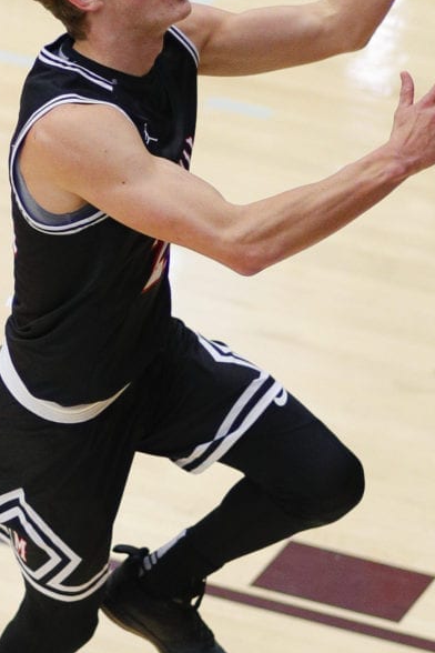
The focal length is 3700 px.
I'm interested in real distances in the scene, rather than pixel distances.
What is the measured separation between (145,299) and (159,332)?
0.28m

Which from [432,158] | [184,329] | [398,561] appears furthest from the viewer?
[398,561]

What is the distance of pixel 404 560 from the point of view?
9.01 m

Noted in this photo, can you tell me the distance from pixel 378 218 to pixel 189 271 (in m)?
1.02

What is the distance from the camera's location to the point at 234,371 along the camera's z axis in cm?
749

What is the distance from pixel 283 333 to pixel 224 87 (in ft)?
9.33

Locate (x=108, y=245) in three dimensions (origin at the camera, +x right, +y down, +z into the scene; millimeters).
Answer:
(-197, -145, 6683)

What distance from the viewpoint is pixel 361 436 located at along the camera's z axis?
9.92 m

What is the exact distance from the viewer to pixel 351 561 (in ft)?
29.4

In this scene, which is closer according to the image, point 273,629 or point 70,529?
point 70,529

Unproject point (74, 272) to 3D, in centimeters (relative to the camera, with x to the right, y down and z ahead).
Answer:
(-26, -10, 670)

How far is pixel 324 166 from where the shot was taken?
12.5m

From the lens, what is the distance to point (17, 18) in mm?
14155

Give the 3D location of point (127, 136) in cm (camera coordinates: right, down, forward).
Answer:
(-16, -33, 644)

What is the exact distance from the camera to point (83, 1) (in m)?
6.67

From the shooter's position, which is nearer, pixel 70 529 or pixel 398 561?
pixel 70 529

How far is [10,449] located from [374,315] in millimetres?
4101

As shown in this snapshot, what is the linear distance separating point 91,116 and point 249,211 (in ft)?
1.05

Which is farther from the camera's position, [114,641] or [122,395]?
[114,641]

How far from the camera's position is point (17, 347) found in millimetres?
7046

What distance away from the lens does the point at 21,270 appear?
6.83 metres

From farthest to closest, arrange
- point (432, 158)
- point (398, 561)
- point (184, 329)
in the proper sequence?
point (398, 561) > point (184, 329) > point (432, 158)

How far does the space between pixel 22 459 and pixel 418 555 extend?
2237 millimetres
